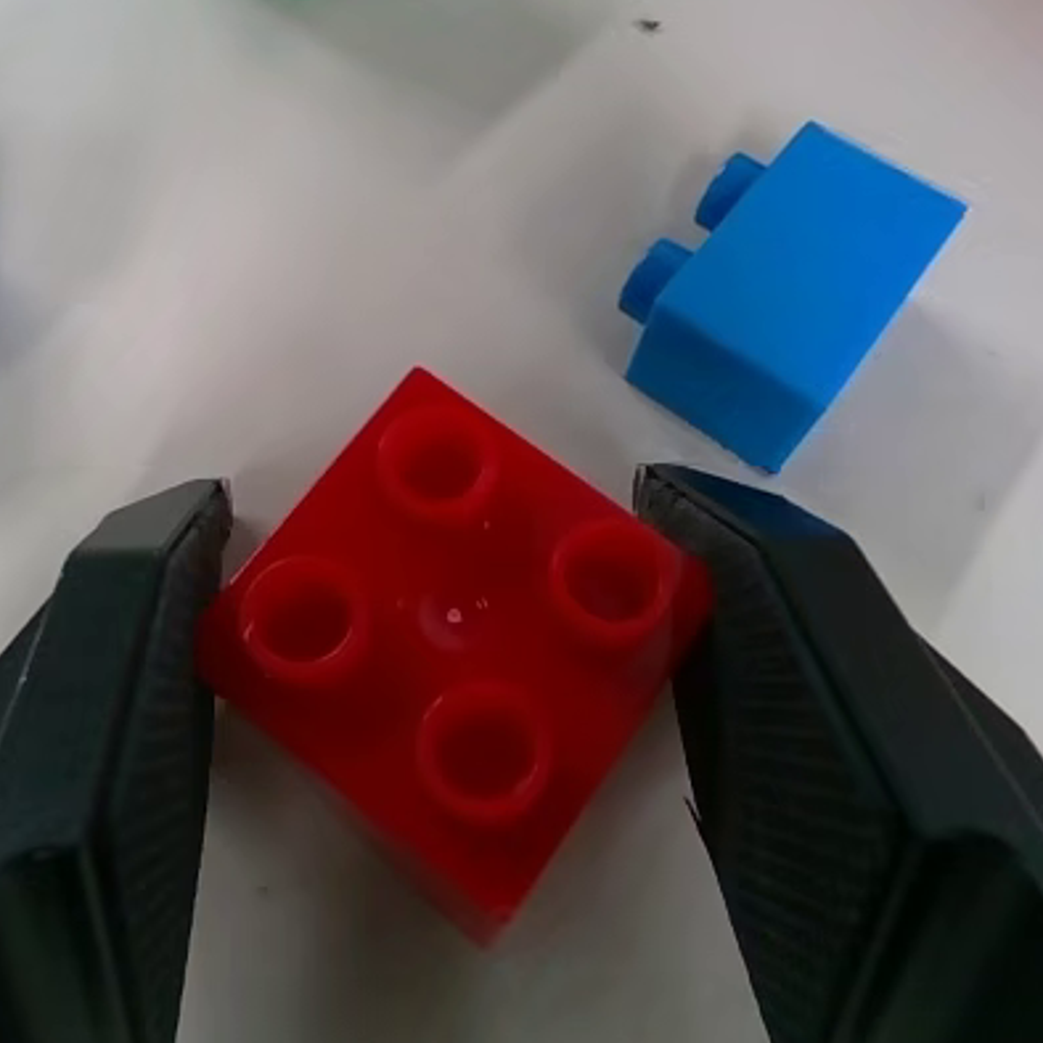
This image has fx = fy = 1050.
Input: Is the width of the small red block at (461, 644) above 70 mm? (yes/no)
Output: no
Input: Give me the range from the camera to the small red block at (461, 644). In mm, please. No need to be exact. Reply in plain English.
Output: The estimated depth of the small red block at (461, 644) from the camera is 82 mm.
